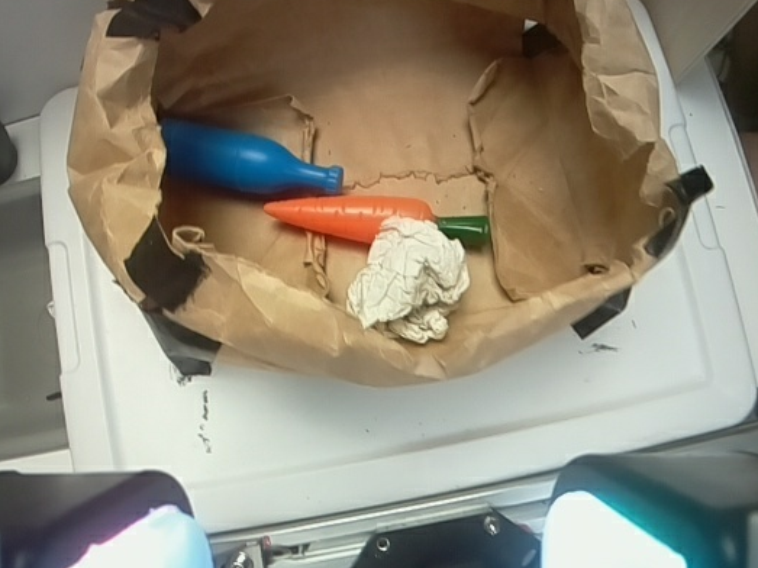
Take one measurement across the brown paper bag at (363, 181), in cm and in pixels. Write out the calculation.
Physical span ≈ 24.2 cm
Edge pixels: (71, 181), (665, 181)
Span in pixels = 665 − 71 = 594 px
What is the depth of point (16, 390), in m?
0.318
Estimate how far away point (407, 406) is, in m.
0.280
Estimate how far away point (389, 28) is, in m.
0.285
